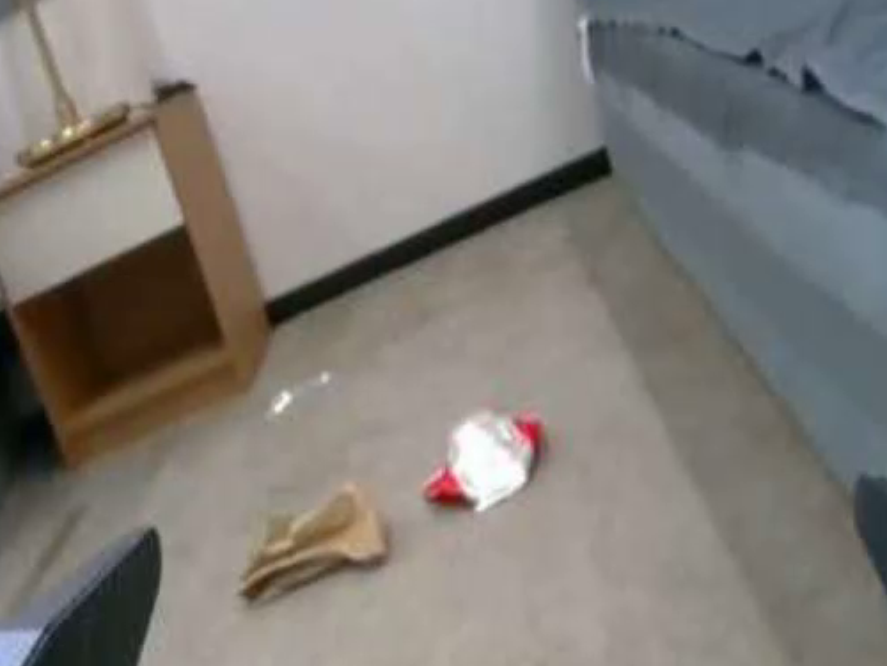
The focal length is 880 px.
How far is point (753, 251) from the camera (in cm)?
81.5
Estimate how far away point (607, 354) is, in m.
1.24
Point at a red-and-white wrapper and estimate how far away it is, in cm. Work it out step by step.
Location: (492, 450)
Edges: (450, 442), (527, 481)
Span in the image = √((527 - 450)² + (481 - 442)²) = 86 px
Real span ≈ 10.0 cm
Depth = focal length × real span / span in the image = 880 × 10.0 / 86 = 102.3 cm
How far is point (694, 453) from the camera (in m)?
0.96
